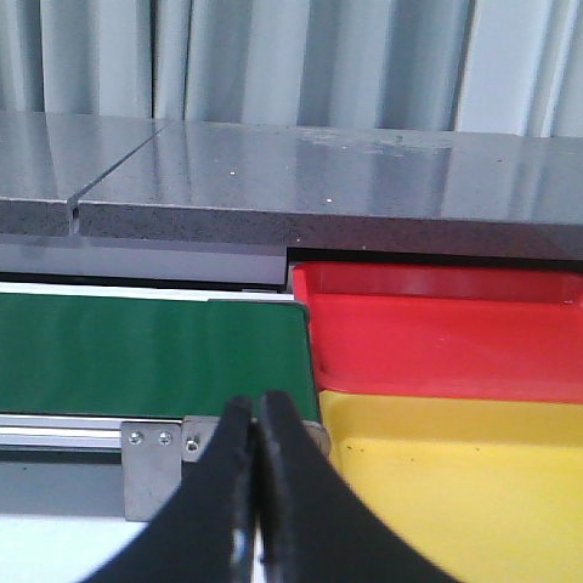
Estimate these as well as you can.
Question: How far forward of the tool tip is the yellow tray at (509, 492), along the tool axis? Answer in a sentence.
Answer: Along the tool axis, the yellow tray at (509, 492) sits beyond the tool tip by 21 centimetres.

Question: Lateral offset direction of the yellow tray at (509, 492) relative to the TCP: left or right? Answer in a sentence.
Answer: In this image, the yellow tray at (509, 492) sits on the gripper's right.

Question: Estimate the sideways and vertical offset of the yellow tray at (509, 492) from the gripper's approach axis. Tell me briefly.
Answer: Move the gripper 16 centimetres right and 19 centimetres down.

